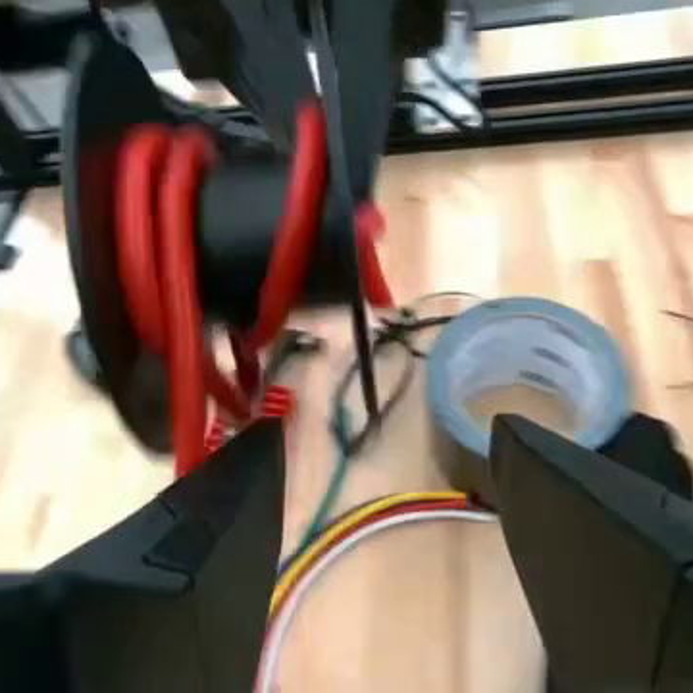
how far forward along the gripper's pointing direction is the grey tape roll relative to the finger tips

25.1 centimetres

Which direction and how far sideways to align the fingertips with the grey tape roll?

11.1 centimetres to the right

